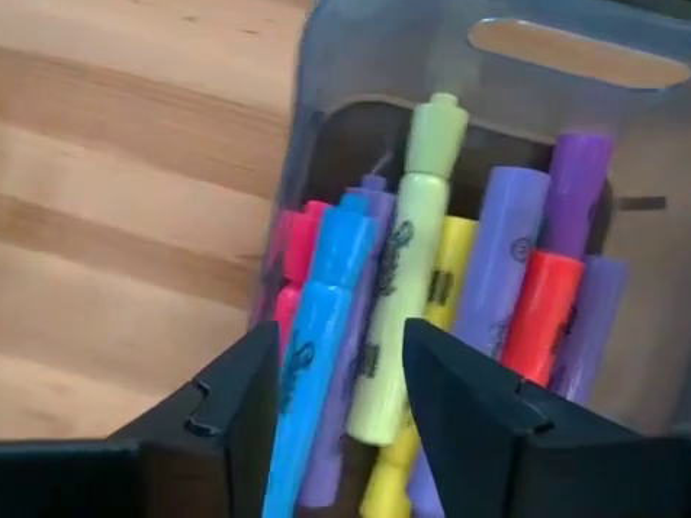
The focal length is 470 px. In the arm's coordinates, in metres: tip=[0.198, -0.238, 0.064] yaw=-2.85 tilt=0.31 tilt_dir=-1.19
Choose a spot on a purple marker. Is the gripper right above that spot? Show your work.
Purple marker: pixel (324, 472)
Where the gripper would land: (338, 308)
Gap right in the image ≈ -0.004 m
Gap up in the image ≈ -0.061 m
Image right, in the arm's axes = (cos(yaw), sin(yaw)) = (cos(-2.85), sin(-2.85)) = (-0.958, -0.287)
Image up, in the arm's axes = (-sin(yaw), cos(yaw)) = (0.287, -0.958)
Move = gap right × image right + gap up × image up = -0.004 × (-0.958, -0.287) + (-0.061) × (0.287, -0.958) = (-0.014, 0.060) m
New position = tip + move = (0.198, -0.238) + (-0.014, 0.060) = (0.184, -0.178) m
Distance to move = √((-0.014)² + 0.060²) = 0.062 m
Lined up (within 0.02 m)? 0.062 ≥ 0.02, so no
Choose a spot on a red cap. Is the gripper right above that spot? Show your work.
Red cap: pixel (304, 221)
Where the gripper would land: (338, 308)
Gap right in the image ≈ -0.012 m
Gap up in the image ≈ 0.027 m
Image right, in the arm's axes = (cos(yaw), sin(yaw)) = (cos(-2.85), sin(-2.85)) = (-0.958, -0.287)
Image up, in the arm's axes = (-sin(yaw), cos(yaw)) = (0.287, -0.958)
Move = gap right × image right + gap up × image up = -0.012 × (-0.958, -0.287) + 0.027 × (0.287, -0.958) = (0.019, -0.022) m
New position = tip + move = (0.198, -0.238) + (0.019, -0.022) = (0.217, -0.260) m
Distance to move = √(0.019² + (-0.022)²) = 0.029 m
Lined up (within 0.02 m)? 0.029 ≥ 0.02, so no
